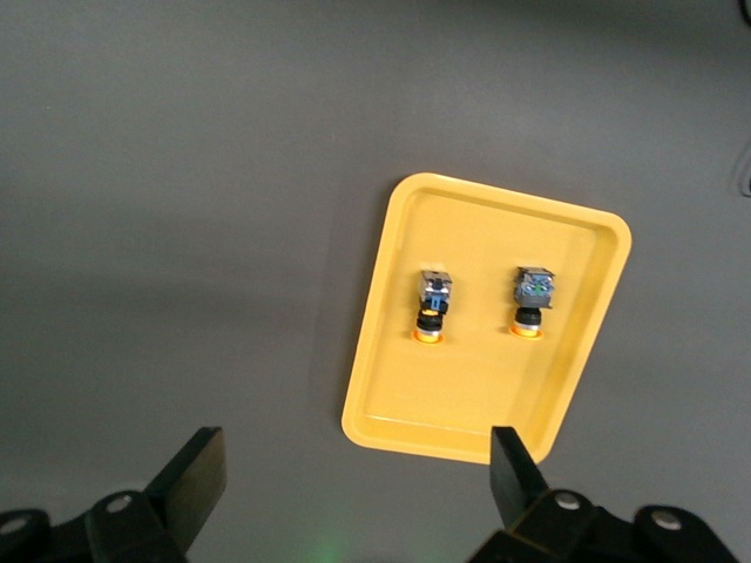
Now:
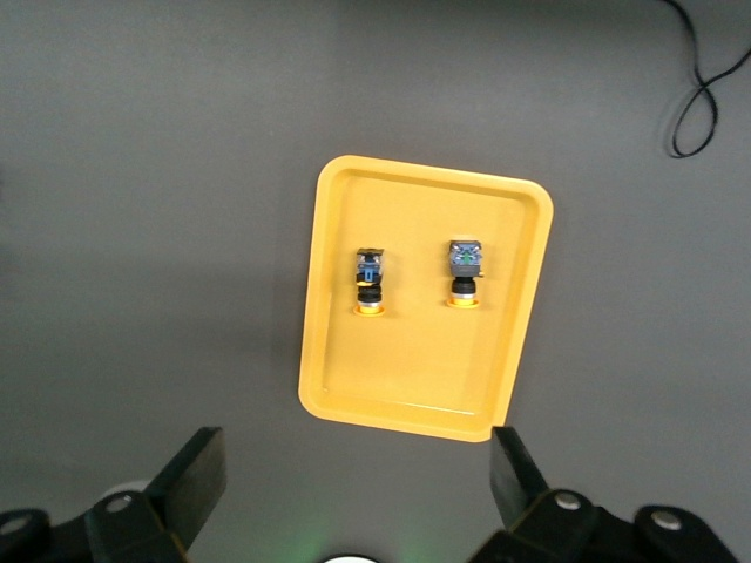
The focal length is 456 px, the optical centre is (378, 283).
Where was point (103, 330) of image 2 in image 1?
[113, 347]
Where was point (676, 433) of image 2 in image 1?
[704, 457]
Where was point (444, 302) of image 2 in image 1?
[502, 328]
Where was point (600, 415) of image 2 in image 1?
[637, 440]
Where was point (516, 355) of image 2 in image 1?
[574, 386]
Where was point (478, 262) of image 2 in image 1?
[549, 293]
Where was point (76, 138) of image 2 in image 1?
[93, 125]
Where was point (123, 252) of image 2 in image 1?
[144, 261]
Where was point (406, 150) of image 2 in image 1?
[484, 169]
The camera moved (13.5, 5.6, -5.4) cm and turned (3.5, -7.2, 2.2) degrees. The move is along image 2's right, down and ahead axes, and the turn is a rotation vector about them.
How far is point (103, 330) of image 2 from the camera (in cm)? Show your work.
Same point in image 1: (113, 347)
Lens distortion: small
With the camera's turn undone = (113, 347) rotated by (-3.5, 7.2, -2.2) degrees = (185, 379)
Disparity in x = 185 - 103 = 82 px
Pixels from centre = 185 - 378 = -193 px
Depth = (focal length · move right - pixels from centre · move ahead) / disparity = (456 · 13.5 - (-193) · (-5.4)) / 82 = (6156 - 1042.2) / 82 = 5113.8 / 82 = 62.4 cm
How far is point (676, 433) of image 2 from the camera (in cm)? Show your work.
Same point in image 1: (704, 457)
Lens distortion: small
With the camera's turn undone = (704, 457) rotated by (-3.5, 7.2, -2.2) degrees = (819, 496)
Disparity in x = 819 - 676 = 143 px
Pixels from centre = 819 - 378 = 441 px
Depth = (focal length · move right - pixels from centre · move ahead) / disparity = (456 · 13.5 - 441 · (-5.4)) / 143 = (6156 - (-2381.4)) / 143 = 8537.4 / 143 = 59.7 cm
